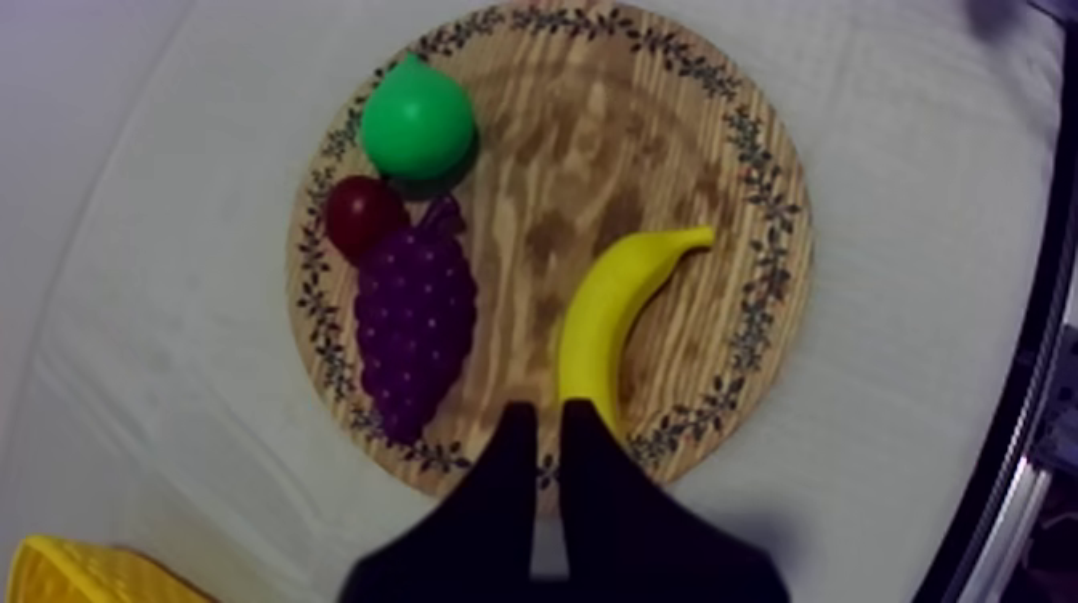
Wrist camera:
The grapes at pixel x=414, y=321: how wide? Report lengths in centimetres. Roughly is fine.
7
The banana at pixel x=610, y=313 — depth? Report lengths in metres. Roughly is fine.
0.32
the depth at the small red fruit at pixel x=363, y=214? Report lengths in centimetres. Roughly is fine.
36
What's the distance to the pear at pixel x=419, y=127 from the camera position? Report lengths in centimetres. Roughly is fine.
35
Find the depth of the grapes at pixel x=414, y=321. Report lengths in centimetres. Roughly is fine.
33
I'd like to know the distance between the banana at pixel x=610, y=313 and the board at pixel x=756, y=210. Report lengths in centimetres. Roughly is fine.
11
